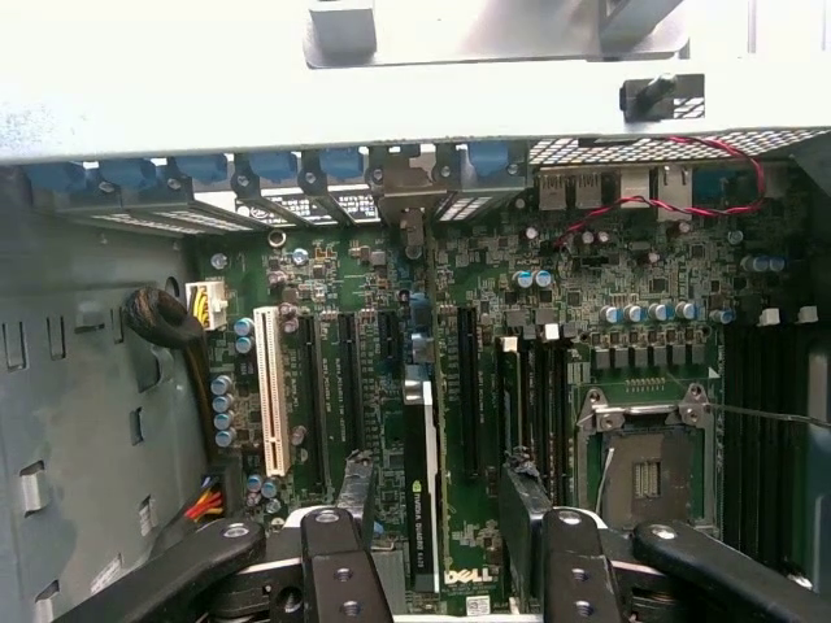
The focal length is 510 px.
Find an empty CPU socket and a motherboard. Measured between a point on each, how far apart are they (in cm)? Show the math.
Empty CPU socket: at (643, 474), depth ~ 27.8 cm
Motherboard: at (558, 325), depth ~ 25.6 cm
Difference across the image ~ 9.8 cm
Depth difference = 27.8 - 25.6 = 2.2 cm
Straight-line distance = sqrt(difference across the image**2 + depth difference**2) = sqrt(9.8**2 + 2.2**2) = 10.0 cm
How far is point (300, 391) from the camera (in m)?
0.270
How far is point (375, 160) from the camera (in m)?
0.153
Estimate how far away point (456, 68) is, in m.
0.112
